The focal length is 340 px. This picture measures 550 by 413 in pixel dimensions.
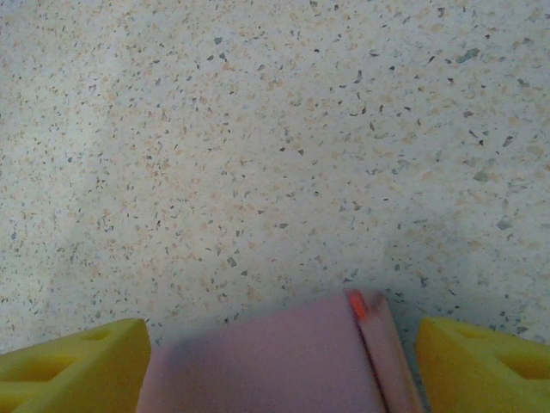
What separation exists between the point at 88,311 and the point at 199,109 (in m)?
0.120

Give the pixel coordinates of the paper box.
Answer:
[275, 361]

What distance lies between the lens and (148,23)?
0.181 metres

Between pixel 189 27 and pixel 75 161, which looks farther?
pixel 75 161

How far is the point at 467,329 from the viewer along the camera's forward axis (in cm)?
8.1

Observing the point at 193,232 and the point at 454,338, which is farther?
the point at 193,232

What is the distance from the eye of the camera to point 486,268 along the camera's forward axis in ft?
0.364

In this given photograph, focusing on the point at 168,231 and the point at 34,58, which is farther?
the point at 34,58

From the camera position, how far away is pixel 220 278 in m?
0.148

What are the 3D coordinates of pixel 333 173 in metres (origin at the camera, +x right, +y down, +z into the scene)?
(0.023, -0.015, 0.134)

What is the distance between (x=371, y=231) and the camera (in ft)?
0.414

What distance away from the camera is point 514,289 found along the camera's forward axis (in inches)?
4.23

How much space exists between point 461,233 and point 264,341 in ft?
0.270

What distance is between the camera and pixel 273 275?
0.456ft

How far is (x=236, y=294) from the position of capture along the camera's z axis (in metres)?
0.144

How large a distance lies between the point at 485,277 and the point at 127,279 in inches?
6.12

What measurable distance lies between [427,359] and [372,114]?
87 millimetres

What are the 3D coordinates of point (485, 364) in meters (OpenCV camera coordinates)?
(0.041, 0.030, 0.065)
